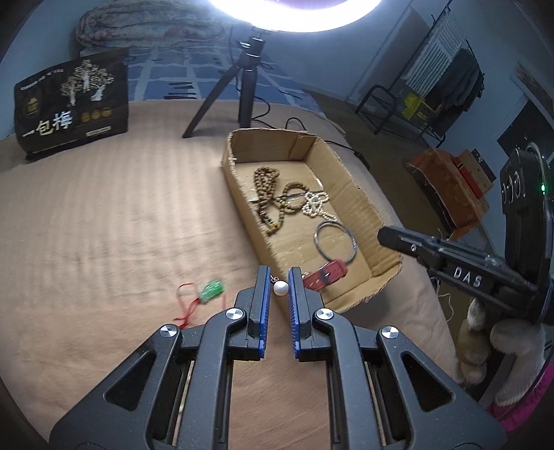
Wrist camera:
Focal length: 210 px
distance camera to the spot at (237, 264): 9 inches
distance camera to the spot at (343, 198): 13 inches
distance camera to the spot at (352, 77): 62 inches
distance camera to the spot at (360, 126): 60 inches
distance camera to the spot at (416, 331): 11 inches
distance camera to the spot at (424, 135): 92 inches
